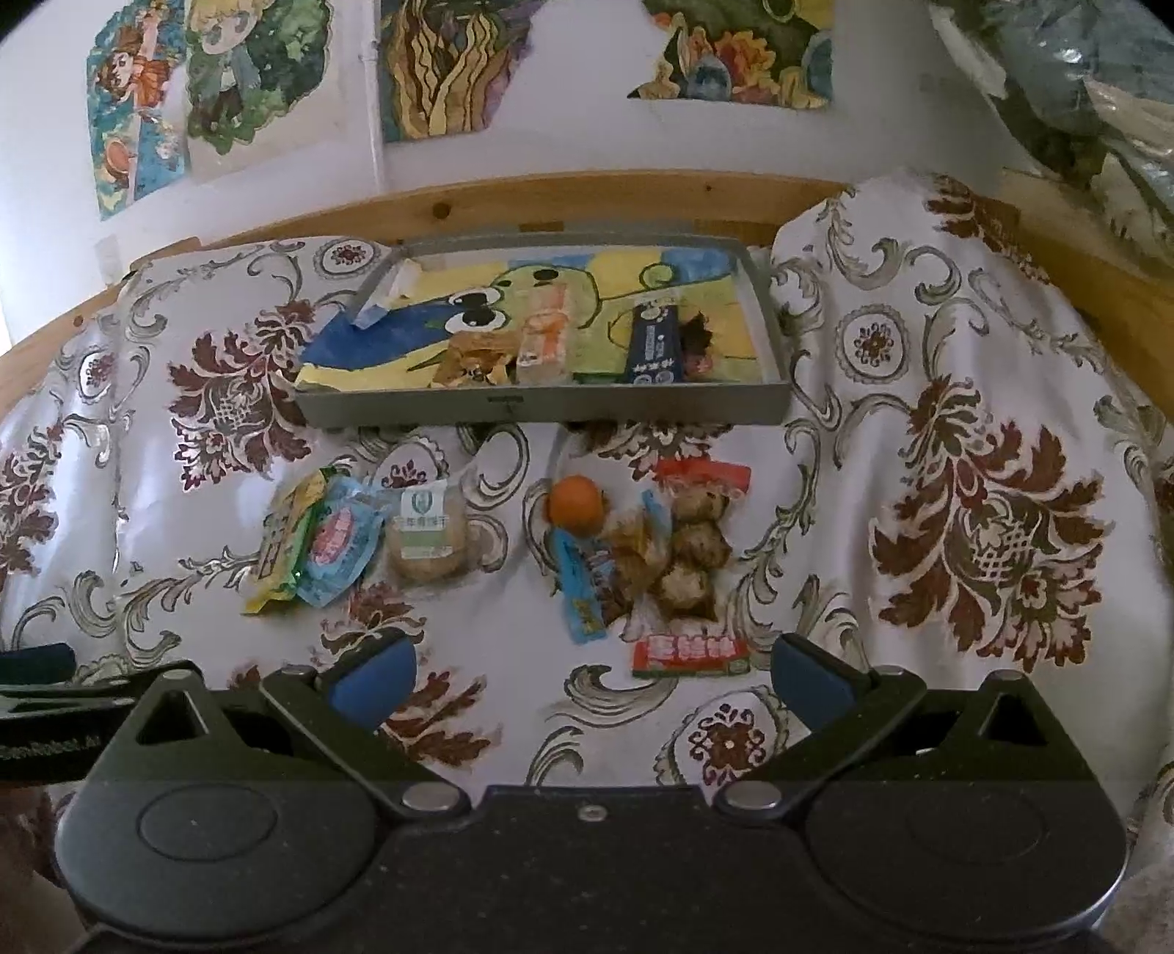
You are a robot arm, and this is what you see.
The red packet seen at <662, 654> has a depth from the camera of 0.284 m.
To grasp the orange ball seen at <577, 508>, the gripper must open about 0.035 m.
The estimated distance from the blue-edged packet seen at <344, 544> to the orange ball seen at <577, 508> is 0.153 m.
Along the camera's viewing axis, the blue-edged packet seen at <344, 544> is 0.328 m out.
